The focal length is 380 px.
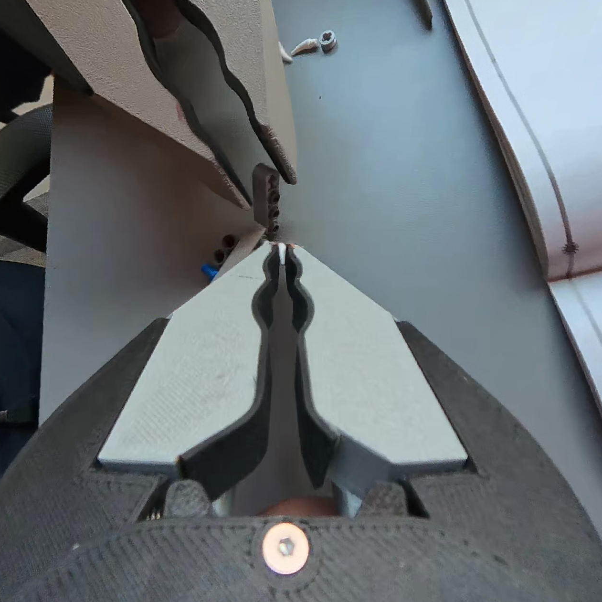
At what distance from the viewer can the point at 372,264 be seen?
15.0 centimetres

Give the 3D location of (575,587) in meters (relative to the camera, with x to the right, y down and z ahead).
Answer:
(0.035, 0.037, 0.053)

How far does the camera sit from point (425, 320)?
0.140 m

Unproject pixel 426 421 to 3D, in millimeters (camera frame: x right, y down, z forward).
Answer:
(23, 22, 74)

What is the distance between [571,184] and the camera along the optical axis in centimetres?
11.2

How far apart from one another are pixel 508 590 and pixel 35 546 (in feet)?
0.202

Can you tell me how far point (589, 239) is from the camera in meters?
0.114

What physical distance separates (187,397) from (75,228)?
0.189 metres

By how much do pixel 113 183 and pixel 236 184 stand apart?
0.113 meters

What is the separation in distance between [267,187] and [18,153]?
396mm

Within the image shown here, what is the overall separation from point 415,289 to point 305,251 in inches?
1.79

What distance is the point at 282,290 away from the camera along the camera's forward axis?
0.161 metres

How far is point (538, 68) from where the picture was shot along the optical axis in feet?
0.414

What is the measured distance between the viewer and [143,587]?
47 mm

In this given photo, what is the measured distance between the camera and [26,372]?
0.284m

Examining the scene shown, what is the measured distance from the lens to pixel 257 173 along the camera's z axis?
0.471 feet

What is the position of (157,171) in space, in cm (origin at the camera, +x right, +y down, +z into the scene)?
(-7.8, -7.1, 20.0)
